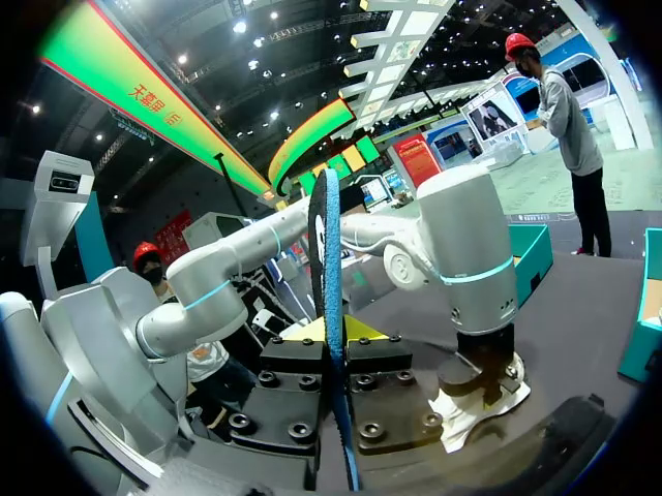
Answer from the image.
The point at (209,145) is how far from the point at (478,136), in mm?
8920
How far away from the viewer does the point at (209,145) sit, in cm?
539.3
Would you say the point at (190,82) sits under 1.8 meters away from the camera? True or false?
false
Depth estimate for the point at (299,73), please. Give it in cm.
505.8
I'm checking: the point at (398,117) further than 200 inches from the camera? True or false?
true
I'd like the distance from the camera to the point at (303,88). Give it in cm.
570.2
